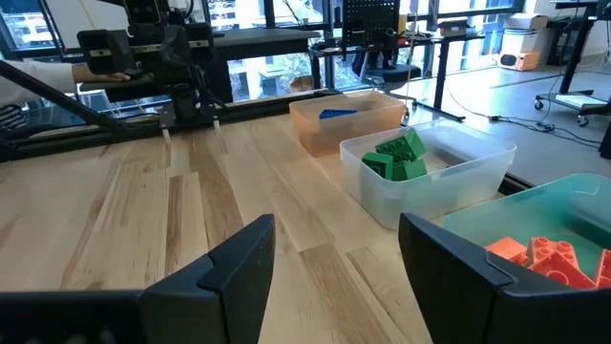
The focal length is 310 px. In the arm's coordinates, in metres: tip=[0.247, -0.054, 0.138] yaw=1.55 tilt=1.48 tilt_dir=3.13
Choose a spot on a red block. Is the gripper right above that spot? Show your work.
Red block: at (552, 267)
Where the gripper would land: below the picture
Gap right in the picture ≈ 0.181 m
Gap up in the picture ≈ 0.103 m
Picture right, in the arm's axes = (cos(yaw), sin(yaw)) = (cos(1.55), sin(1.55)) = (0.021, 1.000)
Picture up, in the arm's axes = (-sin(yaw), cos(yaw)) = (-1.000, 0.021)
Move = gap right × picture right + gap up × picture up = 0.181 × (0.021, 1.000) + 0.103 × (-1.000, 0.021) = (-0.099, 0.183) m
New position = tip + move = (0.247, -0.054) + (-0.099, 0.183) = (0.148, 0.129) m
Distance to move = √((-0.099)² + 0.183²) = 0.208 m
Lined up (within 0.02 m)? 0.208 ≥ 0.02, so no
